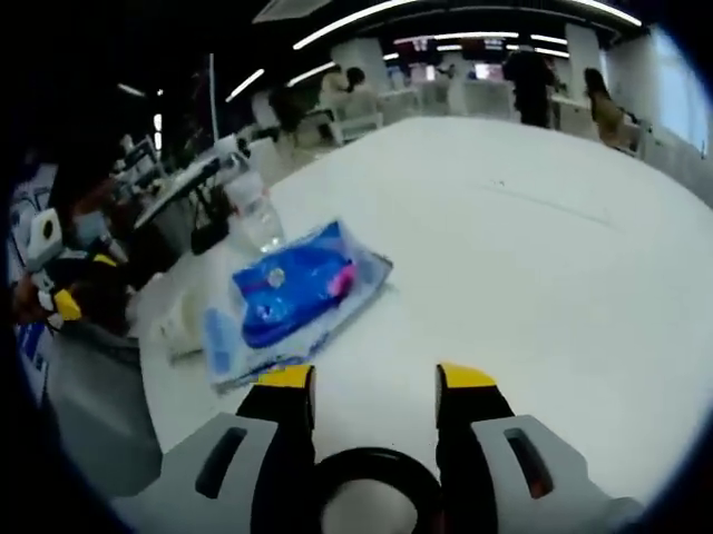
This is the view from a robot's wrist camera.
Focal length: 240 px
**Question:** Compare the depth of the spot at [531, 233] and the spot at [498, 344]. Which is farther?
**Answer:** The spot at [531, 233]

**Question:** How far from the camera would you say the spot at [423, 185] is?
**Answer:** 0.369 m

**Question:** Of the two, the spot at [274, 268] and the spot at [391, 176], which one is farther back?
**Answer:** The spot at [391, 176]

